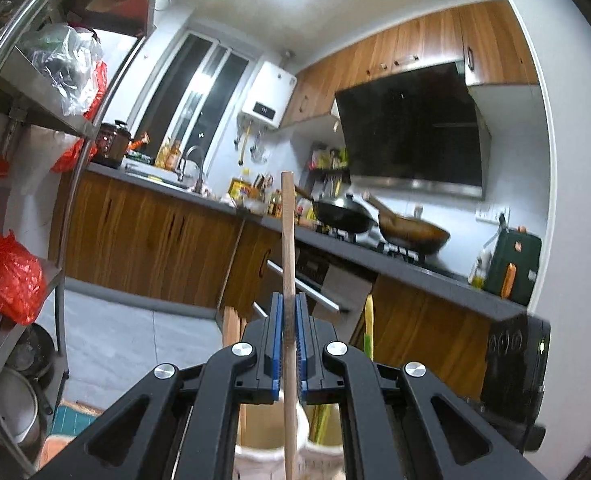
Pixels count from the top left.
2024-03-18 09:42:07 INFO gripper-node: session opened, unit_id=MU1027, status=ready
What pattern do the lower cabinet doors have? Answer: Brown wood grain
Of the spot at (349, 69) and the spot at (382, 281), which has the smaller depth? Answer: The spot at (382, 281)
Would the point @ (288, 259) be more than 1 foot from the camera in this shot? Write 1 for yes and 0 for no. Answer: 0
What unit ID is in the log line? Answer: The unit ID in the log line is MU1027.
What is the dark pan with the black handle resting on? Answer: The stove on the counter
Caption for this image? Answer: Gripper holding a wooden stick in a kitchen
